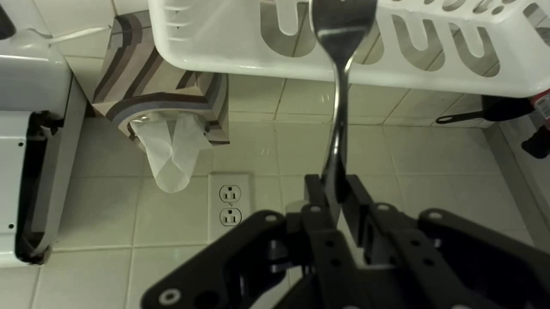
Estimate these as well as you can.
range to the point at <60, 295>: 41.9 centimetres.
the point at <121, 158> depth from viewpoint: 52.1 centimetres.
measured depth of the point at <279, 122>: 60.6 centimetres.
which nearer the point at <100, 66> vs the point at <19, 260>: The point at <19, 260>.
